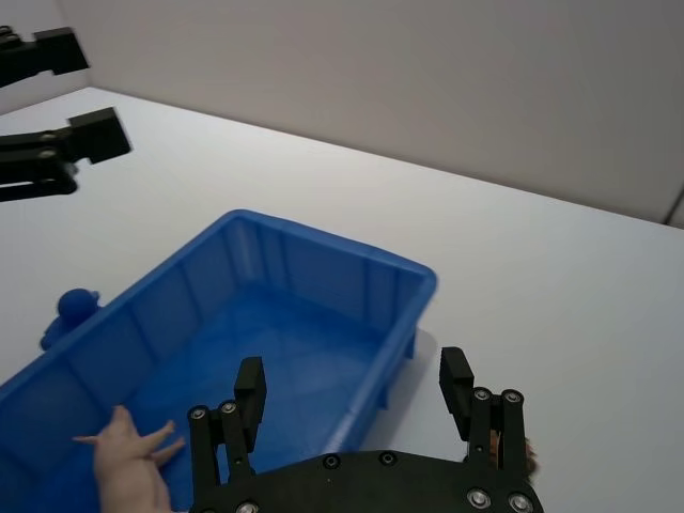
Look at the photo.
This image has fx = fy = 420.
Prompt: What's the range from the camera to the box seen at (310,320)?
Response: Roughly 34.3 cm.

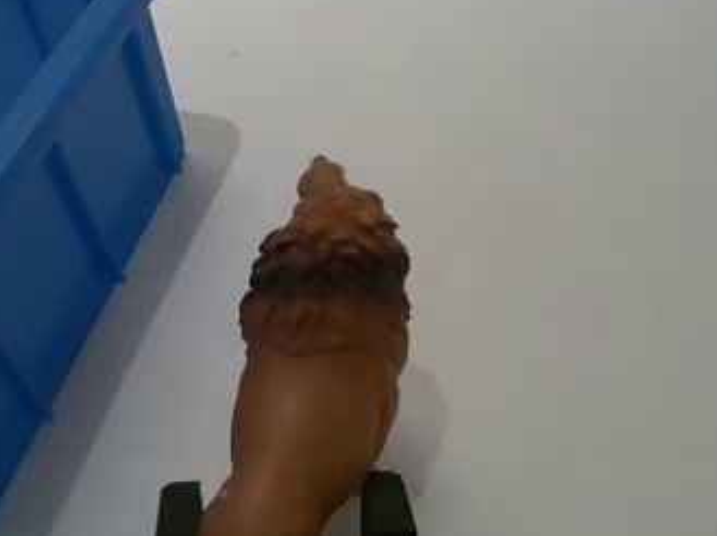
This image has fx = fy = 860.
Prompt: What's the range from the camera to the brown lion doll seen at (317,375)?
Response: Roughly 16.3 cm.

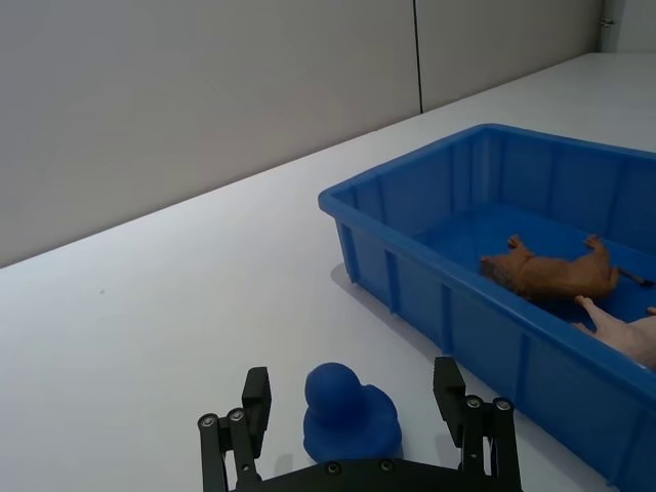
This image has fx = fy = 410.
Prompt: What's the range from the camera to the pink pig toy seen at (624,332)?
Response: Roughly 17.6 cm.

